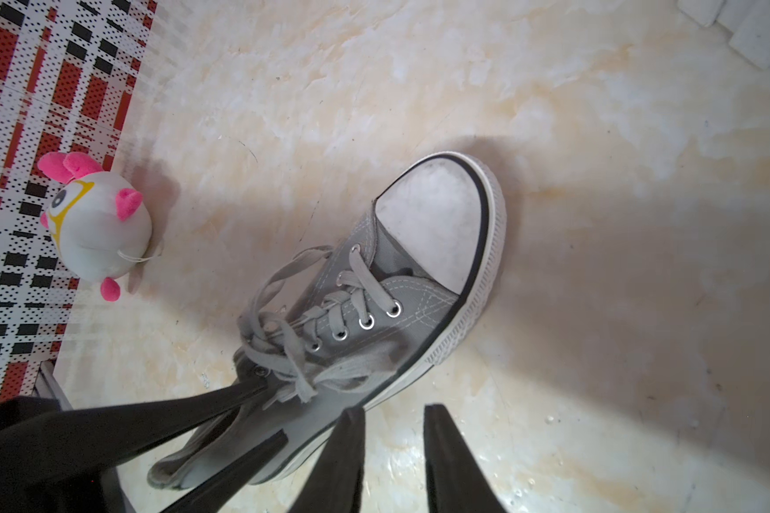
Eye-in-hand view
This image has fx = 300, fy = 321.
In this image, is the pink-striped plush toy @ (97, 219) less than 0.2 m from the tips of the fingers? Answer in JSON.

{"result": false}

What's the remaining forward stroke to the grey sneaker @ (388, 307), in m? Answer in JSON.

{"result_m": 0.067}

